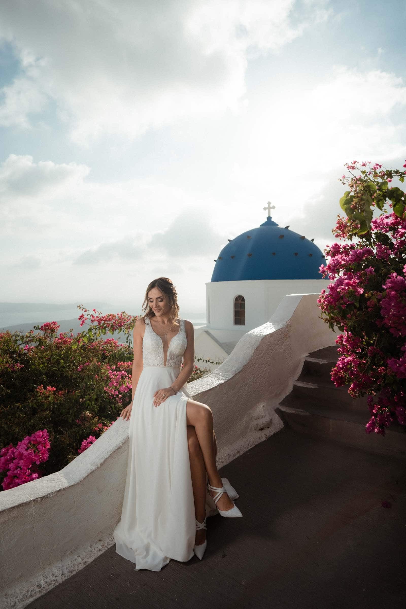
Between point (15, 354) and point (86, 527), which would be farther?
point (15, 354)

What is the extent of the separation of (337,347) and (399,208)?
2552 mm

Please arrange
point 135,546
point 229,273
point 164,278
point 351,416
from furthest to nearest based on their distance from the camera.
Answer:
point 229,273 → point 351,416 → point 164,278 → point 135,546

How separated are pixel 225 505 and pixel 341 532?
767 mm

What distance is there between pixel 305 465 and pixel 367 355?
1121 mm

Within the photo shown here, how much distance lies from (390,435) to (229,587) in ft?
6.40

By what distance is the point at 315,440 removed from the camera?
3.69m

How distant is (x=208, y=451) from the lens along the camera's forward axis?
8.15ft

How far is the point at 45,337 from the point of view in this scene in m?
4.93

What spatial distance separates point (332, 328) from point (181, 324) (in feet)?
4.14

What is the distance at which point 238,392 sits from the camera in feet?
12.1

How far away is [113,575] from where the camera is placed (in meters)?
2.27

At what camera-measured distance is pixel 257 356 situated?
3.95 metres

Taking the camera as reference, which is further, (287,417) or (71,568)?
(287,417)

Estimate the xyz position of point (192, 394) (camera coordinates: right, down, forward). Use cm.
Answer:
(-8, 75, 320)

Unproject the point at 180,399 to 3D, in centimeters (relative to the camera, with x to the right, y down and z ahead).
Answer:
(-15, 63, 256)

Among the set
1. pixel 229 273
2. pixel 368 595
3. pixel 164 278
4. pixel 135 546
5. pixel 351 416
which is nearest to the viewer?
pixel 368 595

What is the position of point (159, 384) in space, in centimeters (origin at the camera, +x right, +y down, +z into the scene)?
(-30, 56, 268)

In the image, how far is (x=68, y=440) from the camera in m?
3.43

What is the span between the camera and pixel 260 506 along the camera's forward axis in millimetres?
2812

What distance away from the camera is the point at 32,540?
225 cm

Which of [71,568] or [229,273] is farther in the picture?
[229,273]

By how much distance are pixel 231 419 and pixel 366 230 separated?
202 centimetres
